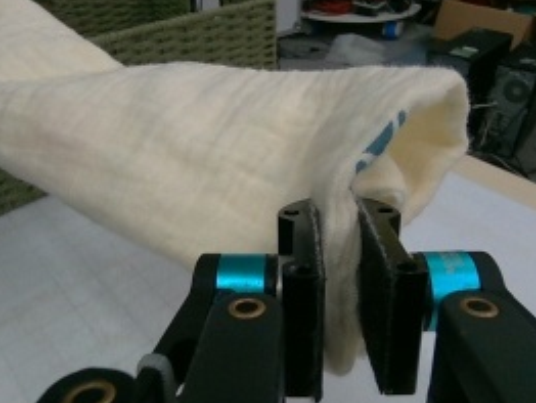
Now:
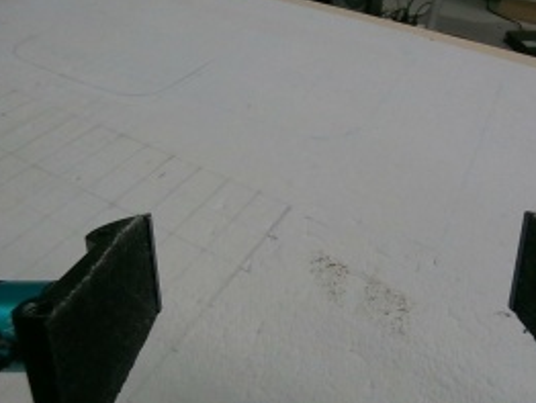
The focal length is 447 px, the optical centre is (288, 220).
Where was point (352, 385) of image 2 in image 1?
out of view
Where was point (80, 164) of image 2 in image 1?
out of view
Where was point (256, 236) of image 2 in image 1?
out of view
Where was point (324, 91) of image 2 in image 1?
hidden
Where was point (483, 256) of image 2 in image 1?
out of view
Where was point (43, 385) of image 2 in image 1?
on the gripper
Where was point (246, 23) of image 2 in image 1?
[424, 211]
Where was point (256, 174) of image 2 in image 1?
out of view
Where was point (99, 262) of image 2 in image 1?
on the gripper
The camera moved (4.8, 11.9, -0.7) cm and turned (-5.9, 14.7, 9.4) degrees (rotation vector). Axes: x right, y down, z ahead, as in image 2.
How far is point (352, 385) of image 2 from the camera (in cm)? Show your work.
Match in image 1: out of view, so can't triangulate
Depth ≈ 16.5 cm
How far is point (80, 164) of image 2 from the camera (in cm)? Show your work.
Match in image 1: out of view, so can't triangulate
Depth ≈ 24.7 cm
